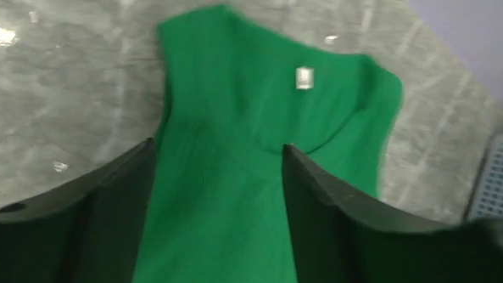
From the camera's view, compared with the green cloth at pixel (x=216, y=253), is the white label at pixel (x=304, y=74) right or left? Answer: Right
To drag the green cloth at pixel (x=216, y=253) across to the white label at pixel (x=304, y=74), does it go up or down in the image? Answer: Up
If the camera-carrying gripper advances 91mm, do the fingertips travel past the point even with the white label at pixel (x=304, y=74)? Yes or no? Answer: No
